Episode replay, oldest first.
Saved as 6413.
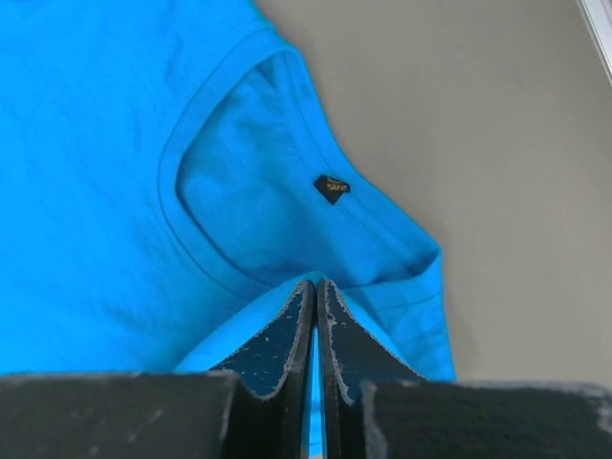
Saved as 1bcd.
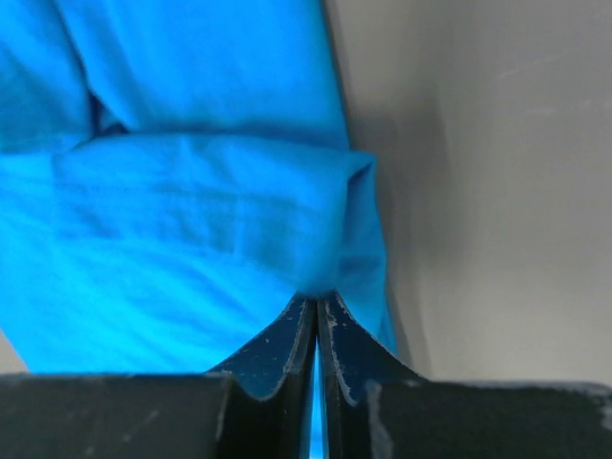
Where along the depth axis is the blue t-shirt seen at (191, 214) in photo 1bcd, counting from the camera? 0.160 m
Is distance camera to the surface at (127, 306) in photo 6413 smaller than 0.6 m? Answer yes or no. yes
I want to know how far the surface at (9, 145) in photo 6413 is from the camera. 0.278 m
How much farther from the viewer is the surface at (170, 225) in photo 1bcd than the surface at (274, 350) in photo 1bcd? 0.077 m
